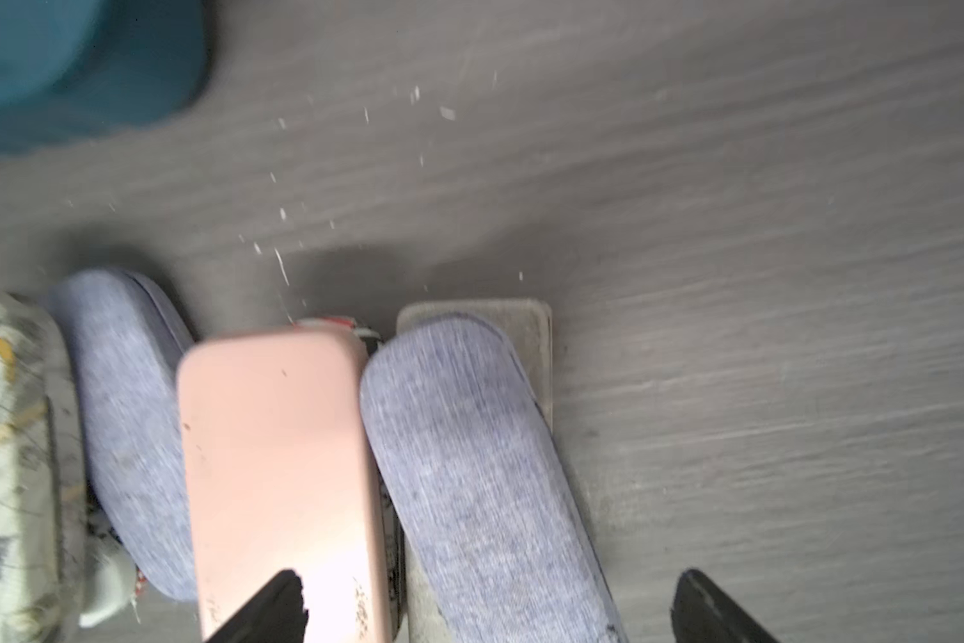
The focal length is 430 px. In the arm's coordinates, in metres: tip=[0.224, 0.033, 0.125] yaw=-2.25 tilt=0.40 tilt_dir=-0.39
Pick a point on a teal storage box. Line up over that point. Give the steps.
Teal storage box: at (55, 48)
Spot straight below the gripper: (517, 492)
Offset right in the image ~ -0.158 m
Offset up in the image ~ 0.138 m
Image right, in the arm's axes = (cos(yaw), sin(yaw)) = (cos(-2.25), sin(-2.25)) = (-0.628, -0.778)
Image up, in the arm's axes = (-sin(yaw), cos(yaw)) = (0.778, -0.628)
Move = offset right * image right + offset up * image up = -0.158 * (-0.628, -0.778) + 0.138 * (0.778, -0.628) = (0.207, 0.036) m
Target = tip + move = (0.224, 0.033) + (0.207, 0.036) = (0.431, 0.069) m
Distance to move = sqrt(0.207**2 + 0.036**2) = 0.210 m
Already lined up (within 0.02 m)? 0.210 >= 0.02, so no
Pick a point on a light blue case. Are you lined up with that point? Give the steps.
Light blue case: at (124, 329)
Spot straight below the gripper: (517, 492)
Offset right in the image ~ -0.188 m
Offset up in the image ~ 0.047 m
Image right, in the arm's axes = (cos(yaw), sin(yaw)) = (cos(-2.25), sin(-2.25)) = (-0.628, -0.778)
Image up, in the arm's axes = (-sin(yaw), cos(yaw)) = (0.778, -0.628)
Move = offset right * image right + offset up * image up = -0.188 * (-0.628, -0.778) + 0.047 * (0.778, -0.628) = (0.155, 0.117) m
Target = tip + move = (0.224, 0.033) + (0.155, 0.117) = (0.379, 0.150) m
Distance to move = sqrt(0.155**2 + 0.117**2) = 0.194 m
Lined up (within 0.02 m)? 0.194 >= 0.02, so no
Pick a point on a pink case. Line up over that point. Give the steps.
Pink case: at (282, 476)
Spot straight below the gripper: (517, 492)
Offset right in the image ~ -0.090 m
Offset up in the image ~ -0.002 m
Image right, in the arm's axes = (cos(yaw), sin(yaw)) = (cos(-2.25), sin(-2.25)) = (-0.628, -0.778)
Image up, in the arm's axes = (-sin(yaw), cos(yaw)) = (0.778, -0.628)
Move = offset right * image right + offset up * image up = -0.090 * (-0.628, -0.778) + (-0.002) * (0.778, -0.628) = (0.055, 0.071) m
Target = tip + move = (0.224, 0.033) + (0.055, 0.071) = (0.279, 0.104) m
Distance to move = sqrt(0.055**2 + 0.071**2) = 0.090 m
Already lined up (within 0.02 m)? 0.090 >= 0.02, so no
